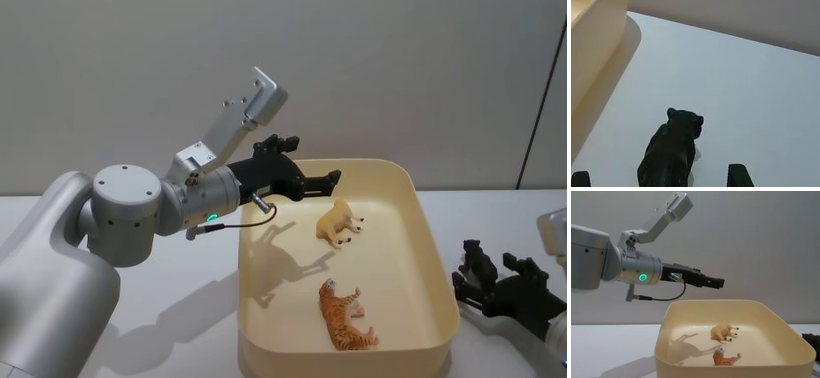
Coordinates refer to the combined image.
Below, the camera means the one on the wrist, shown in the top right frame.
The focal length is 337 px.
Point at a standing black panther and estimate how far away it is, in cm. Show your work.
Location: (666, 171)
Opposite edges: (637, 175), (688, 185)
Span in pixels = √((688 - 637)² + (185 - 175)²) = 52 px
Actual span ≈ 2.6 cm
Distance = focal length · actual span / span in pixels = 337 · 2.6 / 52 = 16.9 cm
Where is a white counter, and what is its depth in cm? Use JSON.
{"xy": [805, 108], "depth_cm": 26.9}
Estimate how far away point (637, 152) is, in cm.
22.8
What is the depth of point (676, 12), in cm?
34.9
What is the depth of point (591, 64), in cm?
23.4
